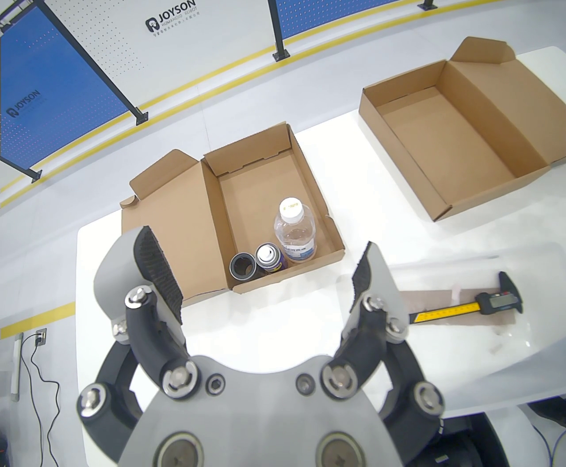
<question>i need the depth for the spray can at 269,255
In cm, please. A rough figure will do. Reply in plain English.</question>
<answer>From where the picture was taken, the spray can at 269,255 is about 34 centimetres away.</answer>
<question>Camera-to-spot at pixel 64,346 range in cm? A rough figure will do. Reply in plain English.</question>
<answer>The spot at pixel 64,346 appears at a camera distance of 138 centimetres.</answer>
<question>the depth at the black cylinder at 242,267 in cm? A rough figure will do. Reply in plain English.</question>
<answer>The black cylinder at 242,267 sits 39 centimetres from the camera.</answer>
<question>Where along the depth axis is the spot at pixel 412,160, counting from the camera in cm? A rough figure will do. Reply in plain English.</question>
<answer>The picture puts the spot at pixel 412,160 at a depth of 38 centimetres.</answer>
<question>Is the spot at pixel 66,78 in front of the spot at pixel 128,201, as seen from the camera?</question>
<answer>Nope.</answer>
